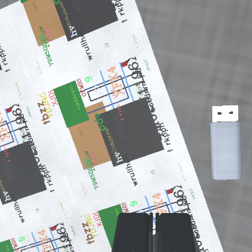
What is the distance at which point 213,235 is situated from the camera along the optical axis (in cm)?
22.5

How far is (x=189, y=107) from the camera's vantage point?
0.224m

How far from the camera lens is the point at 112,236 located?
0.241 meters

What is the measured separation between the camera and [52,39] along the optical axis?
0.797ft

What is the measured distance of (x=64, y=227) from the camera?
0.249 m

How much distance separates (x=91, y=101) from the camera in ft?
0.785

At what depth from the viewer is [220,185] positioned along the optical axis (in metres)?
0.223

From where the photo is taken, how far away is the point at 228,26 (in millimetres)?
216
